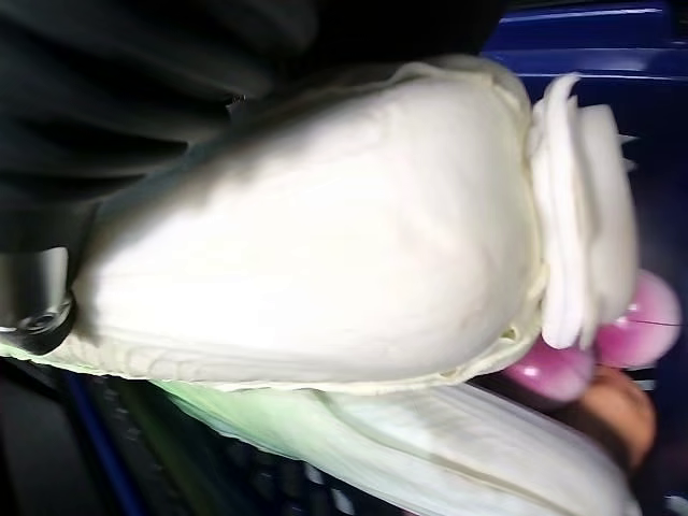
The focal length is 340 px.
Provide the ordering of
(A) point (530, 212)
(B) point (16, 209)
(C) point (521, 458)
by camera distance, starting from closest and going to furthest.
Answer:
(B) point (16, 209)
(A) point (530, 212)
(C) point (521, 458)

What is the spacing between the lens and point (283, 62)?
2.37 inches

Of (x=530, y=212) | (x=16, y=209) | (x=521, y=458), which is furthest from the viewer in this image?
(x=521, y=458)

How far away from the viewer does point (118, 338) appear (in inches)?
3.99

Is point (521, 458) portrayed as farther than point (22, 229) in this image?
Yes

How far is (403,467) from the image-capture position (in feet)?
0.560

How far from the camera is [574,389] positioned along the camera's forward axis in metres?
0.199

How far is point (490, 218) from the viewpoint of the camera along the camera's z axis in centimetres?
8.1

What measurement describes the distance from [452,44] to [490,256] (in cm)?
4.7

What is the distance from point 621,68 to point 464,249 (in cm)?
15.9

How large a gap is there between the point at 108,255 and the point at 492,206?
98mm

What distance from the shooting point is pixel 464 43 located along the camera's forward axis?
7.2cm

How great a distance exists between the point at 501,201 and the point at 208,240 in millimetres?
71

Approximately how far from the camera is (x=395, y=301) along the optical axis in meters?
0.082

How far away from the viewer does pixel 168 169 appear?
7.2 cm

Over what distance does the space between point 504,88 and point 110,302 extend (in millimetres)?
114

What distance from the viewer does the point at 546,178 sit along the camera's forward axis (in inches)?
3.28

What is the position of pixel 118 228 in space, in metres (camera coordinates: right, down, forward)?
(-0.053, -0.012, 0.086)

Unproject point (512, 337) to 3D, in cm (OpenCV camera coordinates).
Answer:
(5.0, 1.7, 9.2)

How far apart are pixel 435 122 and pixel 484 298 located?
0.043m

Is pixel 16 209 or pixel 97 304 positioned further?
pixel 97 304

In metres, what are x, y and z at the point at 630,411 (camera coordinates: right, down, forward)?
(0.179, 0.081, 0.199)

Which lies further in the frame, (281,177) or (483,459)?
(483,459)
